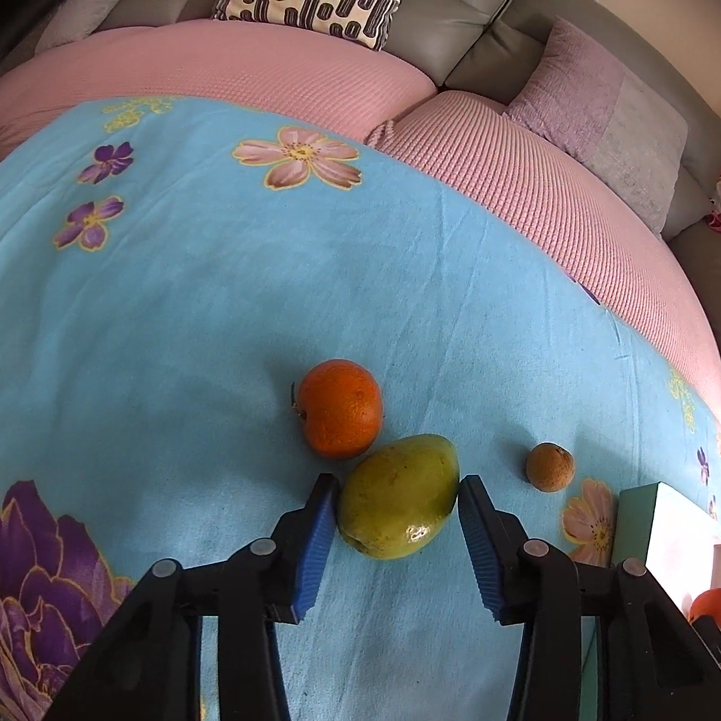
If you moved straight from the lens to each object at the same pace, which trip, to the green avocado or the small brown round fruit seen at [548, 463], would be slower?
=> the small brown round fruit
Which way would a fan aimed from the small brown round fruit seen at [548, 463] at the green avocado push the air, right or left as seen by the camera?
=> left
Is it true that the green avocado is closer to the camera than the small brown round fruit seen at [548, 463]?
=> yes
A person facing toward the camera: which side of the green avocado is the small brown round fruit seen at [548, 463] on for them, left or right?
=> left
